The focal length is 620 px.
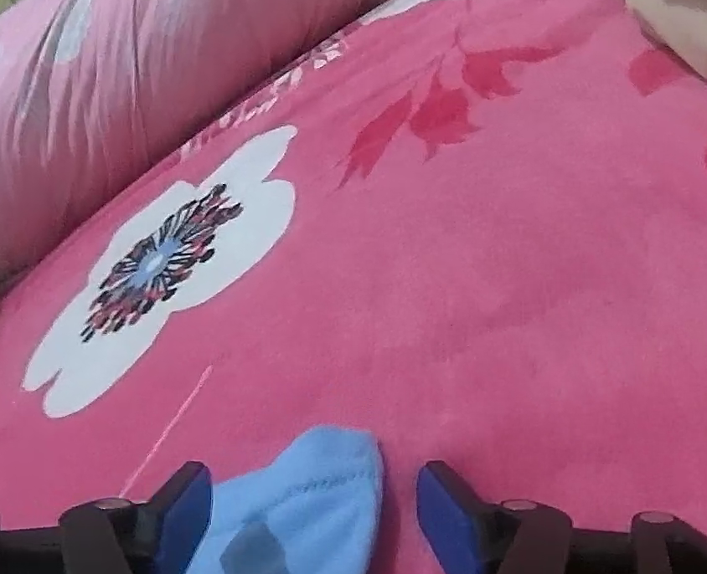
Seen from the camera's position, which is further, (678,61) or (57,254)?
(57,254)

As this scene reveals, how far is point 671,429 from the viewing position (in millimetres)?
124

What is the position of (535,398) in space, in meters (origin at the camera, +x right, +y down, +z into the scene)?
(0.047, 0.028, 0.154)

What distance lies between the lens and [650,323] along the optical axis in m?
0.150

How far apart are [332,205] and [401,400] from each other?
0.495 feet

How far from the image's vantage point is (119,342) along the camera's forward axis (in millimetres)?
343

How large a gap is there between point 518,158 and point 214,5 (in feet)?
1.186

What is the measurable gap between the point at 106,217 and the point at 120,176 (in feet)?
0.151

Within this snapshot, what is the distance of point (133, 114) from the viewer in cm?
53.1

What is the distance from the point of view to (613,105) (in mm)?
236

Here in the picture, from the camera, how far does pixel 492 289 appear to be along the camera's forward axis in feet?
0.647

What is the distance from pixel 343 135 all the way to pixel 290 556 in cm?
27.7

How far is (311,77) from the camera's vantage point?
487 mm

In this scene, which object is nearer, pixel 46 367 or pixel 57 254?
pixel 46 367

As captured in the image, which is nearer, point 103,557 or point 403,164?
point 103,557

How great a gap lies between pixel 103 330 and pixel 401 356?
24.7 cm

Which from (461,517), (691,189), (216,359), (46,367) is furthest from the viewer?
(46,367)

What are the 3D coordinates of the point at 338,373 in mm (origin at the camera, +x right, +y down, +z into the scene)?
(-5, 29, 210)

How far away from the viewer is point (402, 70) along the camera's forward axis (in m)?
0.394

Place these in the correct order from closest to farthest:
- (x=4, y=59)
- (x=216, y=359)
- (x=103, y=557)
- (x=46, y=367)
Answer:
(x=103, y=557) < (x=216, y=359) < (x=46, y=367) < (x=4, y=59)

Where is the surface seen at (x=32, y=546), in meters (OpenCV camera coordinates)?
(-0.048, 0.038, 0.079)

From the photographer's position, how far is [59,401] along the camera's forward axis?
33.6cm

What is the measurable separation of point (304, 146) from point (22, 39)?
366mm
